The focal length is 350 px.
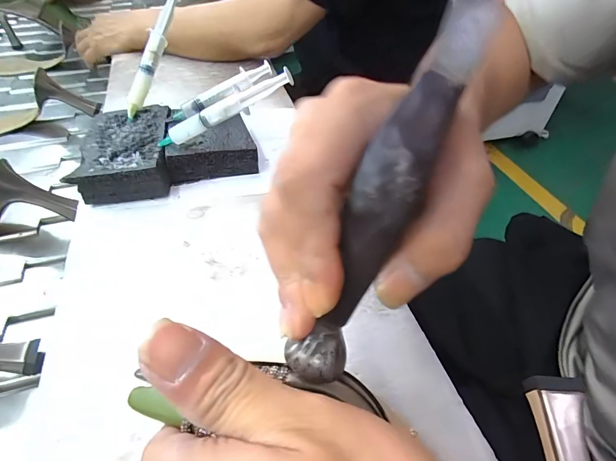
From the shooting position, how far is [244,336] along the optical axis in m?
0.259

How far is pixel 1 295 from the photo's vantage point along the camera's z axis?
0.327 m

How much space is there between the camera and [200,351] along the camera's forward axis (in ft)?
0.367

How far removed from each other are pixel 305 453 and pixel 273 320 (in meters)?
0.176

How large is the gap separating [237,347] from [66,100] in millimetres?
492

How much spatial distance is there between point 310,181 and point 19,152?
23.03 inches

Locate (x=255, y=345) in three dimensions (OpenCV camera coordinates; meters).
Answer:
(-0.039, 0.085, 0.258)

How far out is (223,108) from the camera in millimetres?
316

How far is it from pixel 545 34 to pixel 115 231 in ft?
1.275

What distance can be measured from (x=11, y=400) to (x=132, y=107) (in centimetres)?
29.1

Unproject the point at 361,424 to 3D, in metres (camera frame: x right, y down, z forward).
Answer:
(0.016, 0.059, 0.106)

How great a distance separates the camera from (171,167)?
0.341 m

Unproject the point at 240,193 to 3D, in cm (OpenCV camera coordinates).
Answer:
(-6.7, -3.7, 34.7)

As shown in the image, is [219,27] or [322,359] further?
[219,27]

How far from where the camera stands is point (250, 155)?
0.353 m

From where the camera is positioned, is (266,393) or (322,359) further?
(322,359)

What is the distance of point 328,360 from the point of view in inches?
5.78

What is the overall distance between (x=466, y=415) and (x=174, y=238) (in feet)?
0.837

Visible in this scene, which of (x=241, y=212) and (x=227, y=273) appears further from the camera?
(x=241, y=212)

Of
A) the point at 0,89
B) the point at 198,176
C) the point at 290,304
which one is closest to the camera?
the point at 290,304

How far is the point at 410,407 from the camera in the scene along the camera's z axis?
215 millimetres

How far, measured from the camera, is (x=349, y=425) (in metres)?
0.104

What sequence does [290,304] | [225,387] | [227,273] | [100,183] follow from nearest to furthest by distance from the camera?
[225,387]
[290,304]
[227,273]
[100,183]
